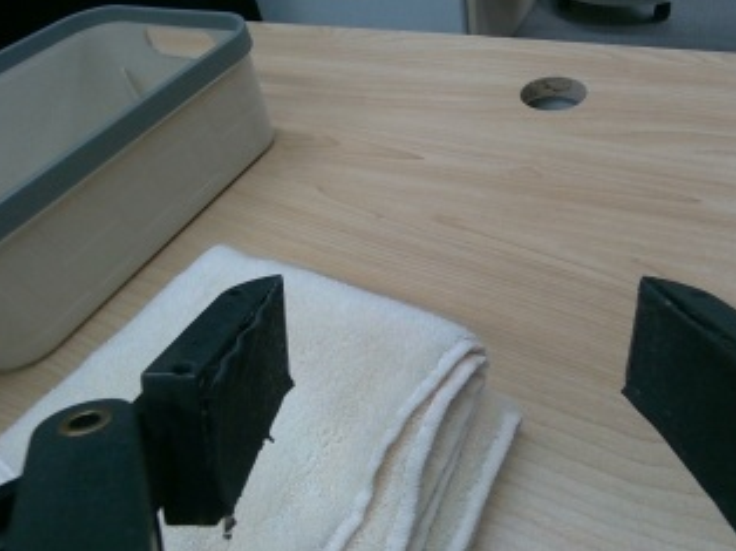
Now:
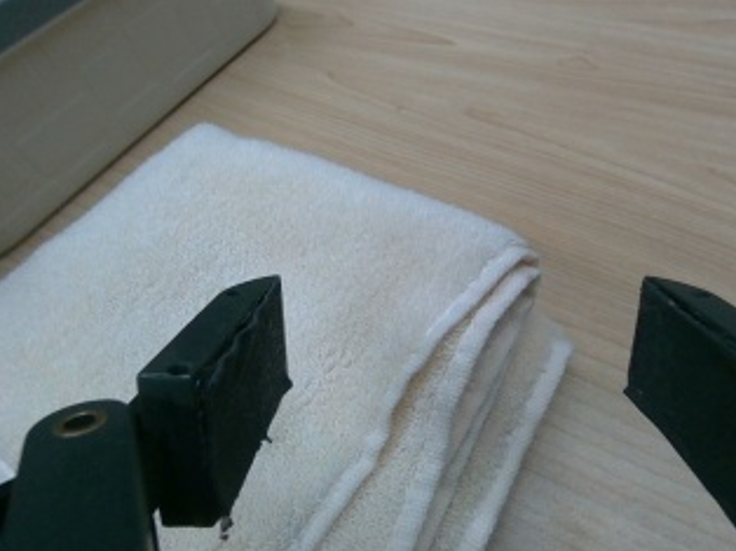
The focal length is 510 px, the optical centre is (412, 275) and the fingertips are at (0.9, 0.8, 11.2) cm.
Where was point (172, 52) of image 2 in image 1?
[188, 179]
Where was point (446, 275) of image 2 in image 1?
[412, 366]
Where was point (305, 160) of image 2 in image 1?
[302, 275]
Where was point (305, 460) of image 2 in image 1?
[308, 519]
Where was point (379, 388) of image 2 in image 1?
[363, 457]
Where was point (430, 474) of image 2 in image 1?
[405, 524]
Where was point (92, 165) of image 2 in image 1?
[121, 276]
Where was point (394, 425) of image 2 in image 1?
[377, 487]
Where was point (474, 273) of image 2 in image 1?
[433, 363]
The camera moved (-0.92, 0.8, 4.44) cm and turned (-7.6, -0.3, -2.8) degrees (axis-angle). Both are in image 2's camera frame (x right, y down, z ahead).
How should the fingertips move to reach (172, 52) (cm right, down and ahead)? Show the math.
Match in image 1: (188, 179)
Lens distortion: small
Without the rotation = (188, 179) rotated by (7.6, 0.3, 2.8) degrees = (190, 96)
Parallax in y = 96 - 52 = 44 px
Pixels from centre = 96 - 275 = -179 px
Depth = (focal length · move down - pixels from centre · move ahead) / parallax = (510 · 0.8 - (-179) · 4.44) / 44 = (408 - (-794.76)) / 44 = 1202.76 / 44 = 27.3 cm
Right of the camera ≈ -13.0 cm
Down from the camera ≈ -12.1 cm
Offset = (right, down, depth) - fingertips = (-13.0, -12.1, 27.3) - (0.9, 0.8, 11.2) = (-13.9, -12.9, 16.1) cm
Between the fingers? no
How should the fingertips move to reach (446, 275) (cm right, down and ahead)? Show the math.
Match in image 1: (412, 366)
Lens distortion: small
Without the rotation = (412, 366) rotated by (7.6, 0.3, 2.8) degrees = (412, 297)
Parallax in x = 412 - 446 = -34 px
Pixels from centre = 412 - 412 = 0 px
Depth = (focal length · move right - pixels from centre · move ahead) / parallax = (510 · (-0.92) - 0 · 4.44) / (-34) = (-469.2 - 0) / (-34) = -469.2 / (-34) = 13.8 cm
Right of the camera = (x - centre x) · depth / focal length = (446 - 412) · 13.8 / 510 = 0.9 cm
Down from the camera = (y - centre y) · depth / focal length = (275 - 275) · 13.8 / 510 = 0.0 cm
Offset = (right, down, depth) - fingertips = (0.9, 0.0, 13.8) - (0.9, 0.8, 11.2) = (0.0, -0.8, 2.6) cm
Between the fingers? no
